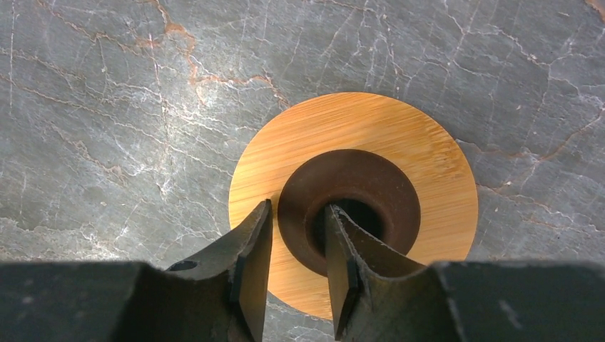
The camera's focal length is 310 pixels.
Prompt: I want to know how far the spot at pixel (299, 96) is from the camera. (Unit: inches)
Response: 5.9 inches

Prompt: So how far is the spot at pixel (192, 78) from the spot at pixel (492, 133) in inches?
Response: 5.8 inches

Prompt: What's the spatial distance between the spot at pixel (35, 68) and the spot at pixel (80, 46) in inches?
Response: 1.2 inches

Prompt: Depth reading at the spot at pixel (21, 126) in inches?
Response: 6.6 inches

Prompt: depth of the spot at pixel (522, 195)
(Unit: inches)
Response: 6.0 inches

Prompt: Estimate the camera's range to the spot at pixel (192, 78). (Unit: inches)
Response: 6.0 inches

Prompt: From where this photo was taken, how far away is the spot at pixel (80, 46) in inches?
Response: 6.1 inches

